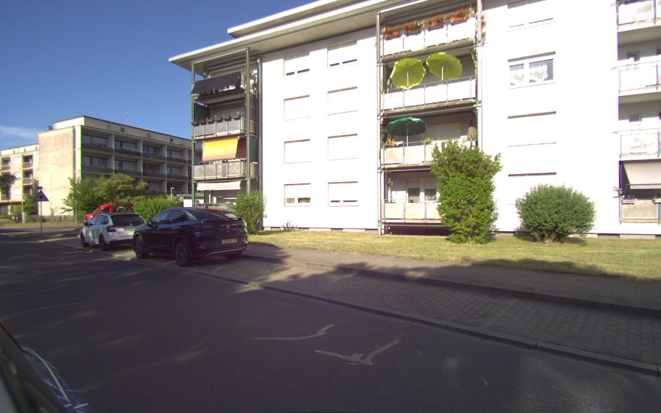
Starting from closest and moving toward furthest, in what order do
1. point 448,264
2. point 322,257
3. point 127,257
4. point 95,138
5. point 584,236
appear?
point 448,264
point 322,257
point 127,257
point 584,236
point 95,138

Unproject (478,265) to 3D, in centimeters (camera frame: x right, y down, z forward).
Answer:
(353, 134, 790)

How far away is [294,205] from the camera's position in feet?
73.5

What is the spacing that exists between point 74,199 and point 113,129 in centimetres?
1442

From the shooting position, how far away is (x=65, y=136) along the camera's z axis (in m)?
45.1

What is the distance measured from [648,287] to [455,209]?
7.83 m

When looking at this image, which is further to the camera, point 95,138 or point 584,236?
point 95,138

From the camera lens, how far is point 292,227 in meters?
22.2

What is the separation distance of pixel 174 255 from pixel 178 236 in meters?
0.56

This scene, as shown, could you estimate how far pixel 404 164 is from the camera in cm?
1725

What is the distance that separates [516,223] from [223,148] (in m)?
17.7

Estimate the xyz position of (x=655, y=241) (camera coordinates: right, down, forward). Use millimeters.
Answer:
(12591, 1343, 13093)

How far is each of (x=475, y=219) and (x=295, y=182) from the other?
12.3 metres

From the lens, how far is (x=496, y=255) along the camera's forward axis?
8.81 m

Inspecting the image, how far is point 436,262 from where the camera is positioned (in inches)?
330

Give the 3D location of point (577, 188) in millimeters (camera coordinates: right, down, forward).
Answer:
(11377, -755, 15504)

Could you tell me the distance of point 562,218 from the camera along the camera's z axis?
1229cm

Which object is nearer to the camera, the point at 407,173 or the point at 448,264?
the point at 448,264

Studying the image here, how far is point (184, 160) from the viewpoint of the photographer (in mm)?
59210

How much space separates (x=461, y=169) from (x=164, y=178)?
52.0 metres

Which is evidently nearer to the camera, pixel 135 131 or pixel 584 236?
pixel 584 236

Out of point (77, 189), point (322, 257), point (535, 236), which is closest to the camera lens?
point (322, 257)

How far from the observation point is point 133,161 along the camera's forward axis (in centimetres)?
5147
